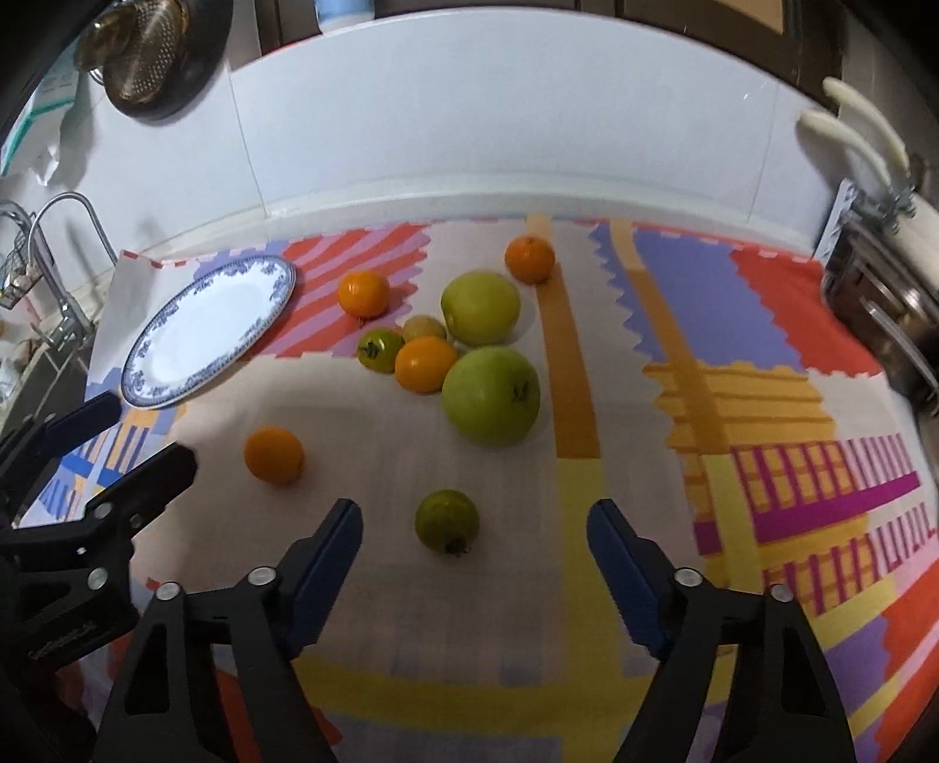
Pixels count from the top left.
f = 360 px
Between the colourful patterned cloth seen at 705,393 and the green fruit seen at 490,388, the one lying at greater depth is the colourful patterned cloth.
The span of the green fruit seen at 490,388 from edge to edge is 4.7 centimeters.
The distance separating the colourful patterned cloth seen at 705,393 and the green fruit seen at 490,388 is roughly 15.2 centimeters.
